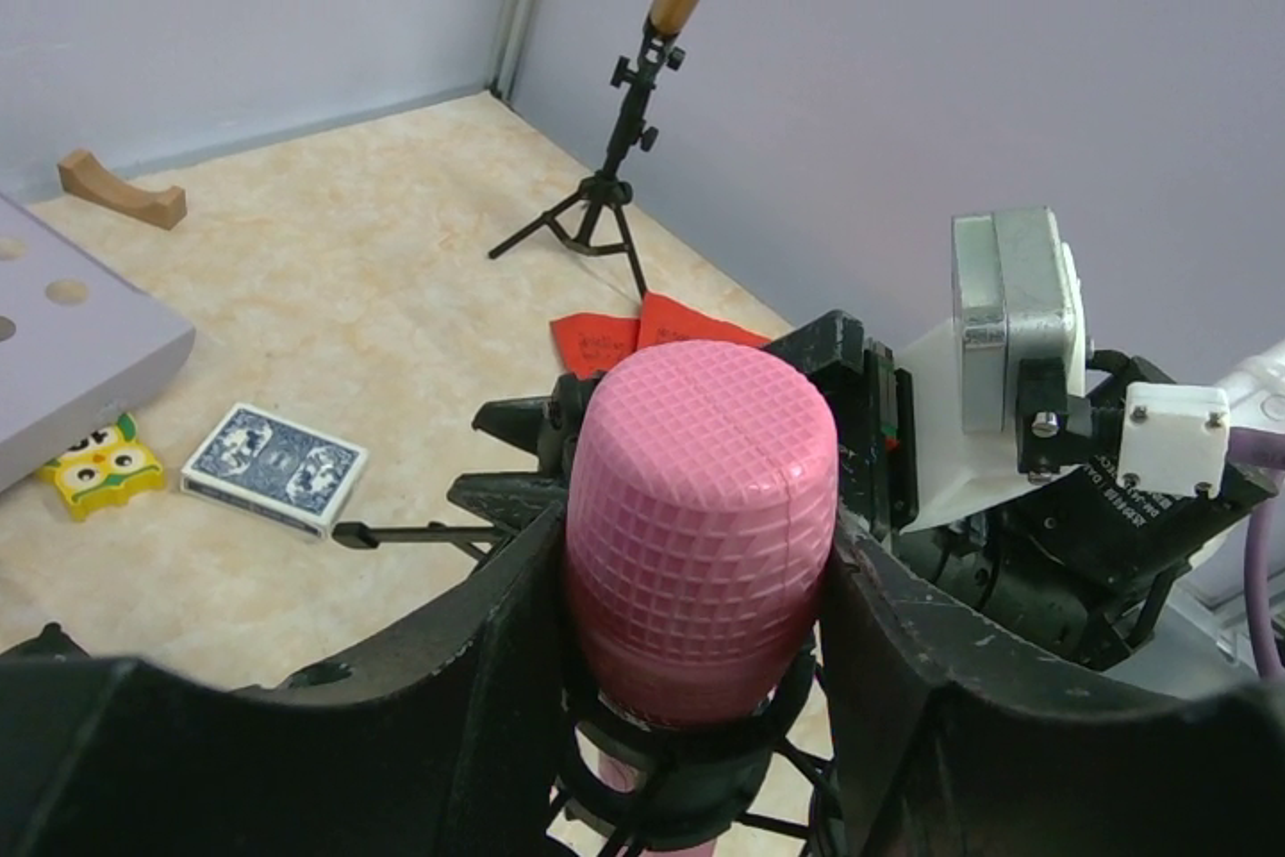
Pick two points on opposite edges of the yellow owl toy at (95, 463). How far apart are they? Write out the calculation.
True size ≈ 4.4 cm
Edge pixels: (81, 441), (121, 504)
Size in the image = √((121 − 81)² + (504 − 441)²) = 75 px
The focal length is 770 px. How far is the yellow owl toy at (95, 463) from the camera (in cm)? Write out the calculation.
Depth = focal length × true size / size in the image = 770 × 4.4 / 75 = 45.2 cm
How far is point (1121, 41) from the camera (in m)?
0.630
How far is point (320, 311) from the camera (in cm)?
59.9
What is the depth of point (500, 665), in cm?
8.6
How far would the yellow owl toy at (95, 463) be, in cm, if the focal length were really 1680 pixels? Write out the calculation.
Depth = focal length × true size / size in the image = 1680 × 4.4 / 75 = 98.6 cm
